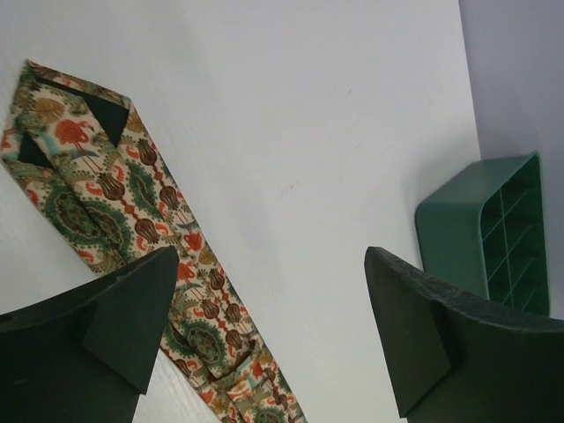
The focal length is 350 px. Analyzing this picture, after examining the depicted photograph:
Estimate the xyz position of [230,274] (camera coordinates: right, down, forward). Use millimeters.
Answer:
(-42, 45, 267)

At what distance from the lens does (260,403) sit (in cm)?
28.2

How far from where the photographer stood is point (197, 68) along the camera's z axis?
242 millimetres

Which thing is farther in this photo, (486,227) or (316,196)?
(486,227)

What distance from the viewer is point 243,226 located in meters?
0.27

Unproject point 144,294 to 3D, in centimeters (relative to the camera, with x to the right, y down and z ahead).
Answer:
(-4.8, 2.7, 11.7)

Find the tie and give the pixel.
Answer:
[115, 203]

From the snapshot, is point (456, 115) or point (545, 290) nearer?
point (456, 115)

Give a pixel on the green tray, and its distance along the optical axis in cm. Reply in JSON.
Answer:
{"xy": [493, 229], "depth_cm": 44.6}

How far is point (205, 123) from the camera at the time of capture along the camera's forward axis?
248mm

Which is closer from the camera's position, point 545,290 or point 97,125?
point 97,125

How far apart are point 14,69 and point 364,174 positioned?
0.952 ft

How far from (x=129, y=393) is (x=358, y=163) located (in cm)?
29.7

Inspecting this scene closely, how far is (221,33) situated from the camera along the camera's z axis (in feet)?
0.83

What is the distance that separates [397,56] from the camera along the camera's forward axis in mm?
383

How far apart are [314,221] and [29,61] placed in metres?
0.23

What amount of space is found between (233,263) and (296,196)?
0.267ft

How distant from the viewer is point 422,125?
1.390 ft

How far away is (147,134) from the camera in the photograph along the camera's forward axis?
22.2 cm
